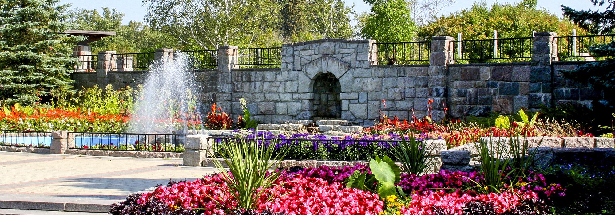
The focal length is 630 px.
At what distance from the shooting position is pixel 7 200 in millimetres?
8055

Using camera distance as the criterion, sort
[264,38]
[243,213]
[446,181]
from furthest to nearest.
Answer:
[264,38] → [446,181] → [243,213]

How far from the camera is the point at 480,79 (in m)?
17.0

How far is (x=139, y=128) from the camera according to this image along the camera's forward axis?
1914cm

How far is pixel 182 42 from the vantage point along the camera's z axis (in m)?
37.8

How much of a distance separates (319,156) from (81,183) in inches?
171

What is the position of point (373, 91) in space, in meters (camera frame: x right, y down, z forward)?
(1.95, -0.49, 18.56)

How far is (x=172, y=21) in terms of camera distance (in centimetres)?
3500

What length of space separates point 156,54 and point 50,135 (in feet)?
17.7

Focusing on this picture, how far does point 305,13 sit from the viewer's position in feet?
171

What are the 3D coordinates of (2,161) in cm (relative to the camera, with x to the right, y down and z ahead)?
(-639, 114, 1310)

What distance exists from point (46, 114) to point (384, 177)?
49.1 ft

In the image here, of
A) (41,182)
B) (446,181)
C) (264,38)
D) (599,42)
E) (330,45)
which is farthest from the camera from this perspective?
(264,38)

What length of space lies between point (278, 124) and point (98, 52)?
325 inches

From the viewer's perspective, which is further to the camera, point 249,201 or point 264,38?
point 264,38

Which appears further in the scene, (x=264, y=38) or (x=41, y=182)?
(x=264, y=38)

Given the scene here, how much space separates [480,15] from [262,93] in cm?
1411

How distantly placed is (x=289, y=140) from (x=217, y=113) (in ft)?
29.8

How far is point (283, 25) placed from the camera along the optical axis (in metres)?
53.3

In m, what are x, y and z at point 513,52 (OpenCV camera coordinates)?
(7.39, -1.96, 22.41)

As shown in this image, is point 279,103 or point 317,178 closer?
point 317,178

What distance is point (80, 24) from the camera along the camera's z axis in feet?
118

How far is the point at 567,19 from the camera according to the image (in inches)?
1158
